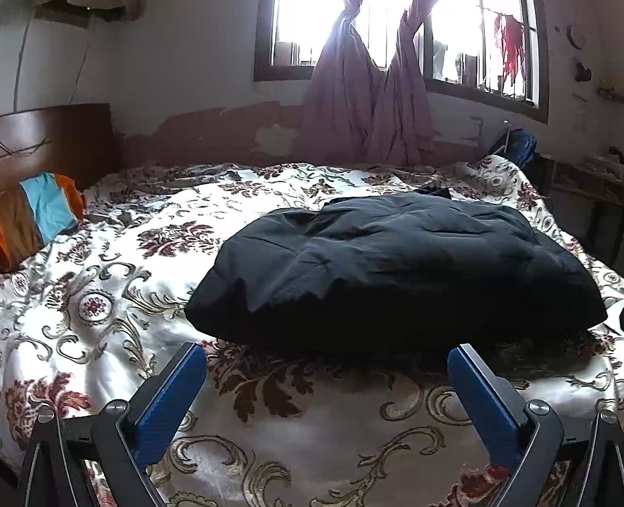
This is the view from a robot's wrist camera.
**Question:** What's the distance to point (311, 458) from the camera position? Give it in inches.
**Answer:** 7.7

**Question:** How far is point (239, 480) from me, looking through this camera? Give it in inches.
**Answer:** 7.0

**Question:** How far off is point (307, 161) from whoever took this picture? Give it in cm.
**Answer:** 141.0

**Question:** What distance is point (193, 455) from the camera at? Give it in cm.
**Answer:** 18.9

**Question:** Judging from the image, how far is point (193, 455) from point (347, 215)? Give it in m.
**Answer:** 0.312

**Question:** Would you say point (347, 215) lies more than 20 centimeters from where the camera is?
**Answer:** yes

